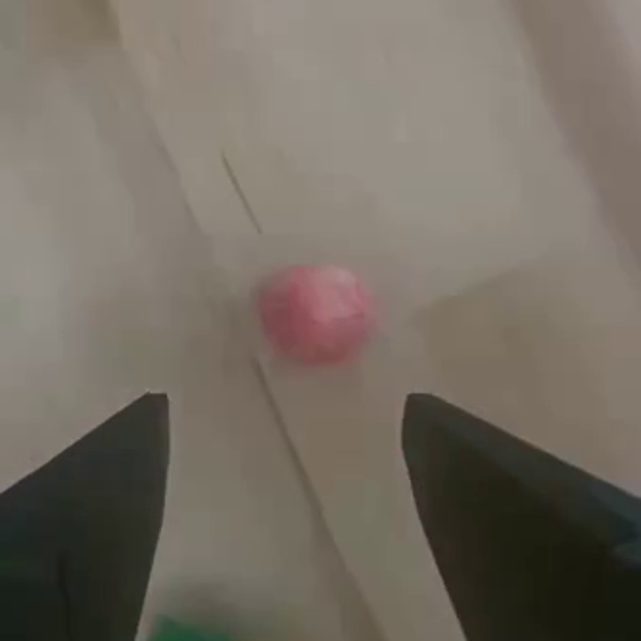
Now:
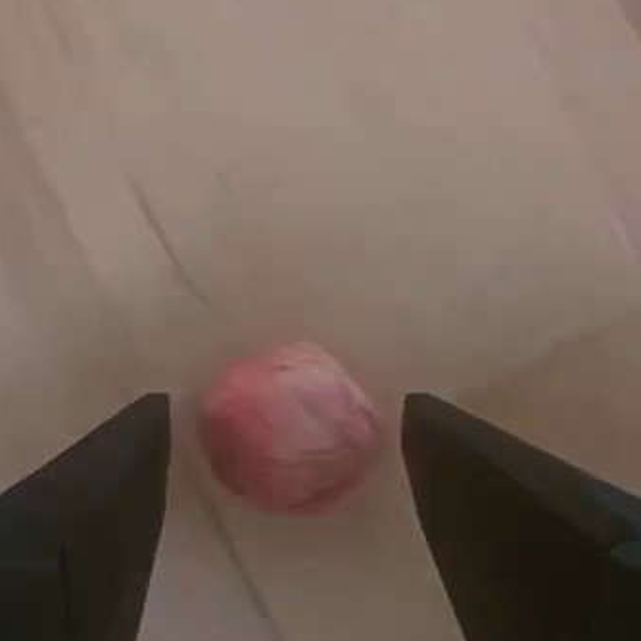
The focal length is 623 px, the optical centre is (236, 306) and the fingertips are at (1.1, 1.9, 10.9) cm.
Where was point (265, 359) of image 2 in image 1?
[303, 266]
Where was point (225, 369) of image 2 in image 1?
[273, 275]
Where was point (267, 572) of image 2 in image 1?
[293, 406]
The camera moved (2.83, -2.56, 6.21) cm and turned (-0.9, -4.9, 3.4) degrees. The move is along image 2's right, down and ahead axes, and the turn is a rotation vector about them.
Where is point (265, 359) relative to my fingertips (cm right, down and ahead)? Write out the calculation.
In image 1: (303, 266)
Lens distortion: small
With the camera's turn undone = (303, 266) rotated by (0.9, 4.9, -3.4) degrees = (355, 250)
Disparity in y = 250 − 359 = -109 px
Pixels from centre = 250 − 306 = -56 px
Depth = (focal length × move down − pixels from centre × move ahead) ÷ disparity = (623 × (-2.56) − (-56) × 6.21) ÷ (-109) = (-1594.88 − (-347.76)) ÷ (-109) = -1247.12 ÷ (-109) = 11.4 cm
Right of the camera = (x − centre x) × depth ÷ focal length = (265 − 236) × 11.4 ÷ 623 = 0.5 cm
Down from the camera = (y − centre y) × depth ÷ focal length = (359 − 306) × 11.4 ÷ 623 = 1.0 cm
Offset = (right, down, depth) − fingertips = (0.5, 1.0, 11.4) − (1.1, 1.9, 10.9) = (-0.6, -0.9, 0.5) cm
Would closing now pinch that exact spot? maybe
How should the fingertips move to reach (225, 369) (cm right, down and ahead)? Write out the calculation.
In image 1: (273, 275)
Lens distortion: small
With the camera's turn undone = (273, 275) rotated by (0.9, 4.9, -3.4) degrees = (325, 261)
Disparity in y = 261 − 369 = -108 px
Pixels from centre = 261 − 306 = -45 px
Depth = (focal length × move down − pixels from centre × move ahead) ÷ disparity = (623 × (-2.56) − (-45) × 6.21) ÷ (-108) = (-1594.88 − (-279.45)) ÷ (-108) = -1315.43 ÷ (-108) = 12.2 cm
Right of the camera = (x − centre x) × depth ÷ focal length = (225 − 236) × 12.2 ÷ 623 = -0.2 cm
Down from the camera = (y − centre y) × depth ÷ focal length = (369 − 306) × 12.2 ÷ 623 = 1.2 cm
Offset = (right, down, depth) − fingertips = (-0.2, 1.2, 12.2) − (1.1, 1.9, 10.9) = (-1.3, -0.7, 1.3) cm
Would closing now pinch that exact spot? maybe
